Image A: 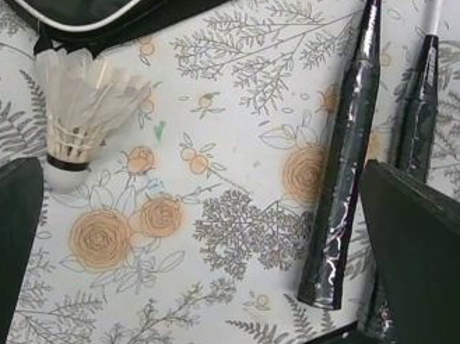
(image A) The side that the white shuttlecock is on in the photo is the left.
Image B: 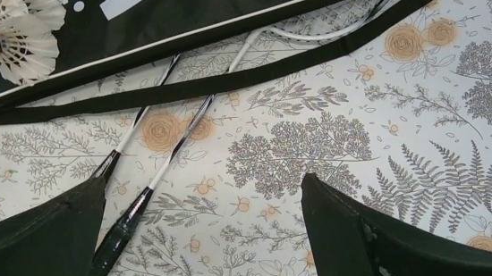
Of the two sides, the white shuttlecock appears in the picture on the left.
